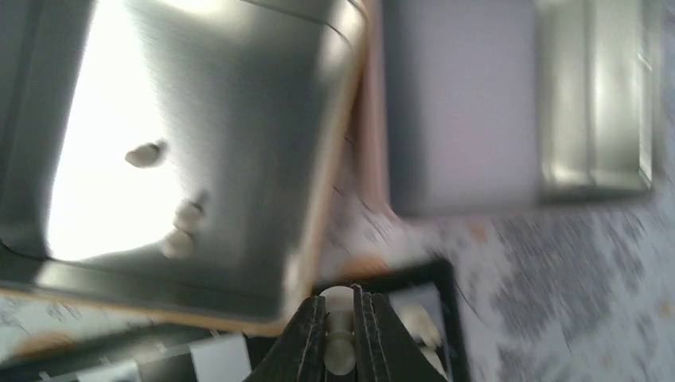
(1) What's the length of the vector from the surface at (425, 212) to the surface at (550, 71)? Roughly is fine. Use a full sentence.
Solution: The surface at (425, 212) and the surface at (550, 71) sit about 14 centimeters from each other.
(2) Work out how much farther the surface at (550, 71) lies from the camera than the surface at (373, 131) does. Roughly is fine. Use a full sentence.
Solution: The front-to-back separation from the surface at (373, 131) back to the surface at (550, 71) is 7 centimeters.
(3) Where along the depth axis is the surface at (553, 303), counting from the camera? Roughly is fine. Use a full sentence.
Solution: Measured from the camera, the surface at (553, 303) is 26 centimeters away.
(4) Give an estimate of the distance between the surface at (219, 39) and the surface at (373, 131). Roughly is fine. Use a full sentence.
Solution: The real-world distance between the surface at (219, 39) and the surface at (373, 131) is approximately 12 centimeters.
(5) Report the depth value at the surface at (425, 212). Roughly is fine. Use a full sentence.
Solution: From the viewpoint of this photo, the surface at (425, 212) is 24 centimeters away.
(6) Find the distance between the surface at (199, 120) and the camera. Roughly is fine. Use a full sentence.
Solution: The image puts the surface at (199, 120) at a depth of 21 centimeters.
(7) How far off is the surface at (553, 303) from the surface at (118, 64)? Roughly is fine. Use a full sentence.
Solution: Measured in 3D, the distance from the surface at (118, 64) to the surface at (553, 303) is 35 centimeters.
